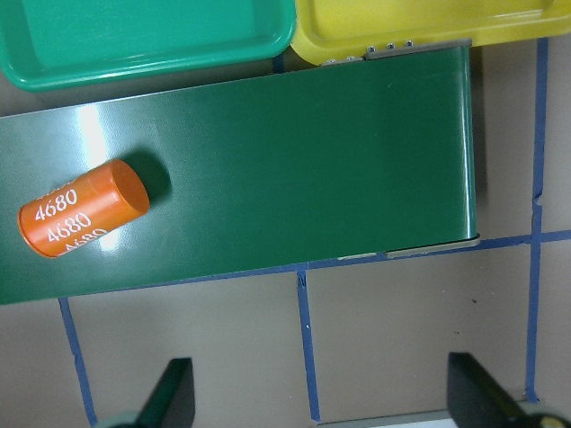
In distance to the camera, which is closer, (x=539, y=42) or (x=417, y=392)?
(x=539, y=42)

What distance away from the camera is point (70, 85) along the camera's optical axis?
352mm

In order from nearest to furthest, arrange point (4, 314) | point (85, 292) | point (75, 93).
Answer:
point (85, 292), point (75, 93), point (4, 314)

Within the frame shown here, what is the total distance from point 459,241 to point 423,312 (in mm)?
125

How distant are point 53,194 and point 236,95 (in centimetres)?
15.4

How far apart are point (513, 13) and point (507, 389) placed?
387mm

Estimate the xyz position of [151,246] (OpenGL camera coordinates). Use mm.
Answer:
(-109, -27, -341)

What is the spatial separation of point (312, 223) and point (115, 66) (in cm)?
21.1

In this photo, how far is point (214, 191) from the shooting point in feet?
1.085

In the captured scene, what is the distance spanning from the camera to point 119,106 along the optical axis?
316 millimetres

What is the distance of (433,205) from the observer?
0.332m

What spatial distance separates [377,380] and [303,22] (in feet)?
1.206

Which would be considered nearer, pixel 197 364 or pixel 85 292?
pixel 85 292

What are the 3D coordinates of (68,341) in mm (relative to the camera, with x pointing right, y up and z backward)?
(-228, -134, -441)

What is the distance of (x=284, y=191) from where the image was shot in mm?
330

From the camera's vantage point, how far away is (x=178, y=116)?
0.317 metres

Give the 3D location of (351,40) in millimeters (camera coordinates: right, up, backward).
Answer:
(56, 150, -359)

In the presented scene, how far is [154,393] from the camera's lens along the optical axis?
0.397 feet

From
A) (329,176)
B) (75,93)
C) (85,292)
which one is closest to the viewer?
(329,176)

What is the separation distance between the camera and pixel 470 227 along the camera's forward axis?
337 millimetres

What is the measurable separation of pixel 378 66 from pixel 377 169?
0.251 ft

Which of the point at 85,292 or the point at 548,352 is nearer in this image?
the point at 85,292

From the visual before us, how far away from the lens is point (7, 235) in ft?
1.110
